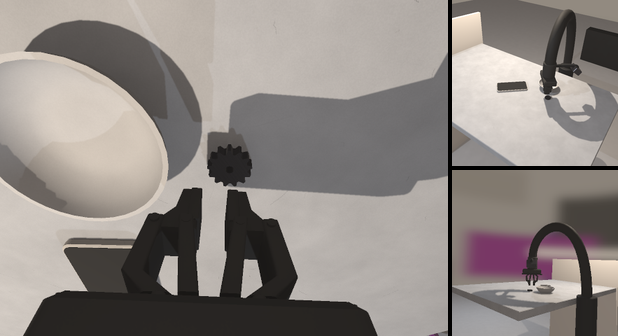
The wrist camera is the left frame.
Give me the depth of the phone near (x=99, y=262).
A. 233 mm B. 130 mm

A

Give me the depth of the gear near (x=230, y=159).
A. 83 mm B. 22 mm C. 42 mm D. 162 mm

D

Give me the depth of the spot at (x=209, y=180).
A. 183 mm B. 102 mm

A

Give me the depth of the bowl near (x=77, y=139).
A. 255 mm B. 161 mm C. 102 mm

B

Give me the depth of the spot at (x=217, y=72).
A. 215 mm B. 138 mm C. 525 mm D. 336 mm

B

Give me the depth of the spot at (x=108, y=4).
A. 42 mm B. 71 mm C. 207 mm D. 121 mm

D

